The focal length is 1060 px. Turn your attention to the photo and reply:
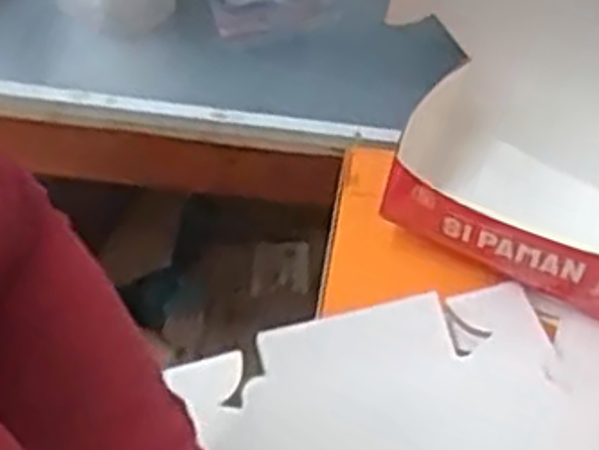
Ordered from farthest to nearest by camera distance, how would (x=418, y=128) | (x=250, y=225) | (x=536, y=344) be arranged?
1. (x=250, y=225)
2. (x=418, y=128)
3. (x=536, y=344)

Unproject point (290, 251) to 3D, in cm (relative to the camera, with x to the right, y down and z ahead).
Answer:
(-1.0, 3.1, 134.7)

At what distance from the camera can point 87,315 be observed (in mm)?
420

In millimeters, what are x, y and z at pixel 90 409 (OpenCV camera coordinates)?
(-75, 66, 406)

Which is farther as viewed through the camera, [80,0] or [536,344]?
[80,0]

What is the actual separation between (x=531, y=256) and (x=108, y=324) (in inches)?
11.26

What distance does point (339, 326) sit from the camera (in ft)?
2.057

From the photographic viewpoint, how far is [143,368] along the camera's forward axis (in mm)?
428

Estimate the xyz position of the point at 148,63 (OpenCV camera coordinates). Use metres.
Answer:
(-0.117, -0.126, 0.832)

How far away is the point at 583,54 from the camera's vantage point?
648 millimetres

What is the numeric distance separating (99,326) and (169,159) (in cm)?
39.8

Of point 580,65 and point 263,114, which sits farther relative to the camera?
point 263,114

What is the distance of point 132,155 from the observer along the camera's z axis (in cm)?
81.7

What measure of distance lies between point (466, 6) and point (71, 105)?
300 mm

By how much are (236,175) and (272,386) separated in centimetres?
24.0

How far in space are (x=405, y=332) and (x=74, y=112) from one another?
306 mm

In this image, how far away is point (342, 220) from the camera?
28.86 inches

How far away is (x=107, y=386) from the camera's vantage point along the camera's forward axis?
0.414 m

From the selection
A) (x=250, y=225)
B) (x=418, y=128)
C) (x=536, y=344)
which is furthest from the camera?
(x=250, y=225)

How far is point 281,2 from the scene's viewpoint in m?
0.864

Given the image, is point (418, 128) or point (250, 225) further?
point (250, 225)

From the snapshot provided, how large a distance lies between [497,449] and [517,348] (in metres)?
0.068

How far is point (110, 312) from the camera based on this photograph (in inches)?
17.01
